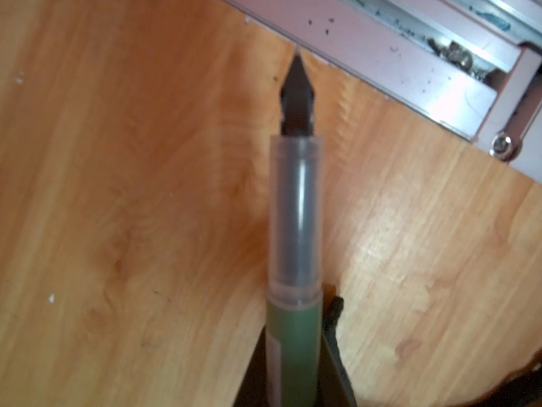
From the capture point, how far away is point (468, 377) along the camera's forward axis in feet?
0.372

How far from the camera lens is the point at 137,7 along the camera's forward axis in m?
0.097

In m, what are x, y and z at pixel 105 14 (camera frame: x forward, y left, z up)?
(0.098, 0.059, 0.063)

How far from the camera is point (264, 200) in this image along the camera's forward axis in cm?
10.5

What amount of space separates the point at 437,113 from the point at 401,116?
0.099 feet

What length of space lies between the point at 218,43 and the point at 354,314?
11.2cm

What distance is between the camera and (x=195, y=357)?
122 mm

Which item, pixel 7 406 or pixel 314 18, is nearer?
pixel 314 18

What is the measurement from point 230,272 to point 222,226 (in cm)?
1.8

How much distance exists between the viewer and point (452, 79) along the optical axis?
109mm

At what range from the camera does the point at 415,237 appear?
104 mm

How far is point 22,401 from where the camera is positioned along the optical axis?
133 mm

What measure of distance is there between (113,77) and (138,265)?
0.067 m

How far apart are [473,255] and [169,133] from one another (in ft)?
0.416

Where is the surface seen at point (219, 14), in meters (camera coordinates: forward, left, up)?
(0.095, 0.018, 0.064)

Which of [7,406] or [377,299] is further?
[7,406]

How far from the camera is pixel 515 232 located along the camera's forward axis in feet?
0.332

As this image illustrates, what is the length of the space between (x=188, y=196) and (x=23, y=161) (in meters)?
0.063

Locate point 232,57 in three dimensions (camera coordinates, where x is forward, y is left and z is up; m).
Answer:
(0.097, 0.014, 0.050)

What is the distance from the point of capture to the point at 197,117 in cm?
10.1
